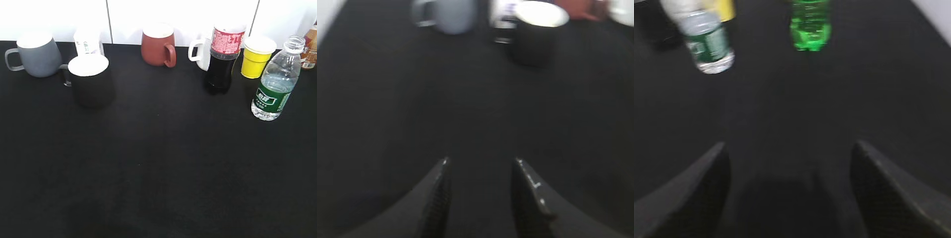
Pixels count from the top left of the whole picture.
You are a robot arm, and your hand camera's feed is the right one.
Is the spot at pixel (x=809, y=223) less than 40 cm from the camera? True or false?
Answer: True.
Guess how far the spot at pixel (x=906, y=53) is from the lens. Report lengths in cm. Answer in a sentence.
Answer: Relative to the camera, the spot at pixel (x=906, y=53) sits at a depth of 36.5 cm.
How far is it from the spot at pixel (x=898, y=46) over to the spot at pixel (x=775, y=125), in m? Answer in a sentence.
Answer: The segment joining the spot at pixel (x=898, y=46) and the spot at pixel (x=775, y=125) has a length of 0.231 m.
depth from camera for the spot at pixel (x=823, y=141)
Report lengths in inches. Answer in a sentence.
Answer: The spot at pixel (x=823, y=141) appears at a camera distance of 11.1 in.
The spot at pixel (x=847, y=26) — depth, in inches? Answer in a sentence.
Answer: Along the camera's viewing axis, the spot at pixel (x=847, y=26) is 16.3 in out.
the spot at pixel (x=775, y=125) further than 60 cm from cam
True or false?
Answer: False.
